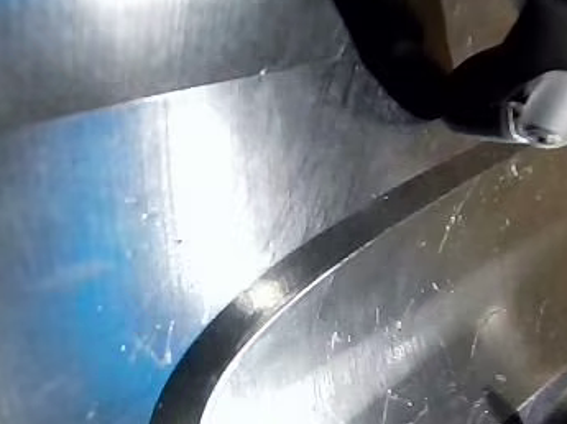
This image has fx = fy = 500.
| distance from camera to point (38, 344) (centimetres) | 5.8 |
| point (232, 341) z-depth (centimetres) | 7.4 |
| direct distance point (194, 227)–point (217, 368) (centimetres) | 2.1 |
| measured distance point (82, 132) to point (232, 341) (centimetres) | 3.6 |
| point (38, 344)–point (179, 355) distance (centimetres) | 1.8 |
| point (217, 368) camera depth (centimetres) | 7.1 |
